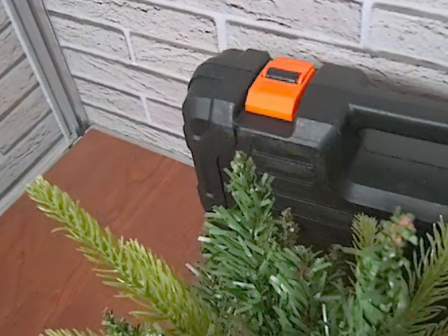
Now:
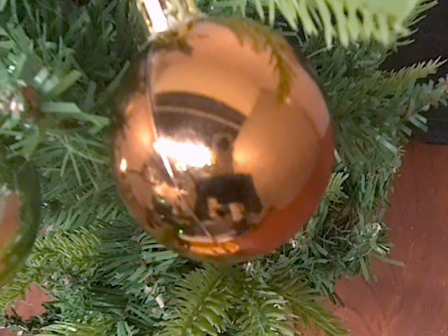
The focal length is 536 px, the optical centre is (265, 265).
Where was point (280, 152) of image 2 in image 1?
moved
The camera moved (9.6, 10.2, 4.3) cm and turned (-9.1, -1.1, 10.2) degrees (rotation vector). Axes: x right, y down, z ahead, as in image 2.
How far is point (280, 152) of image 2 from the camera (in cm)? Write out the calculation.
In image 1: it moved, so can't triangulate
Depth ~ 10.3 cm
